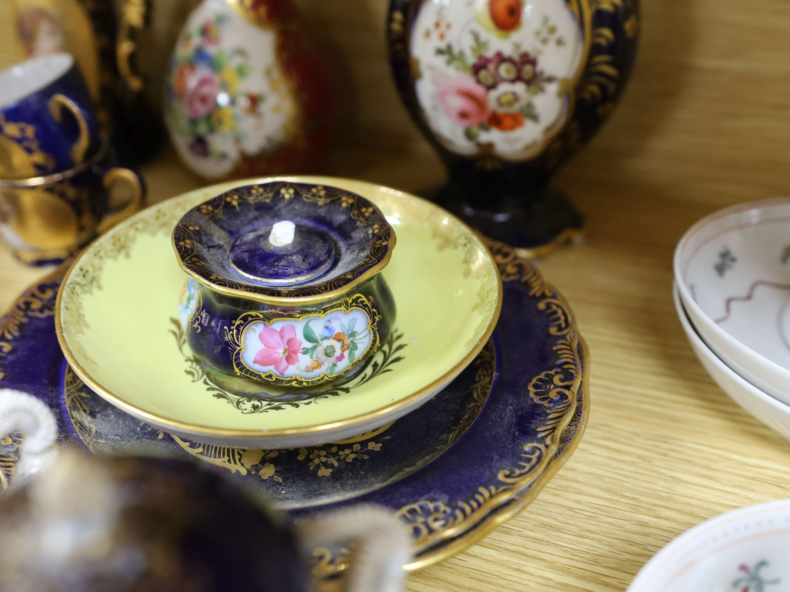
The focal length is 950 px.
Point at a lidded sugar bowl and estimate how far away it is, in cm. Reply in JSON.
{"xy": [285, 283], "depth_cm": 31.8}
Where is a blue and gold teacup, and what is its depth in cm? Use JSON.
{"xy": [57, 207], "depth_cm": 43.8}
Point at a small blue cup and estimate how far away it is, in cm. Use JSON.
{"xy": [23, 119], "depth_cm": 41.2}
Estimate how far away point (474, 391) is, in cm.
33.4
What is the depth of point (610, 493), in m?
0.328
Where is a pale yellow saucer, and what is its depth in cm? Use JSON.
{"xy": [248, 411], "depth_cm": 32.2}
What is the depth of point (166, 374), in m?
0.336
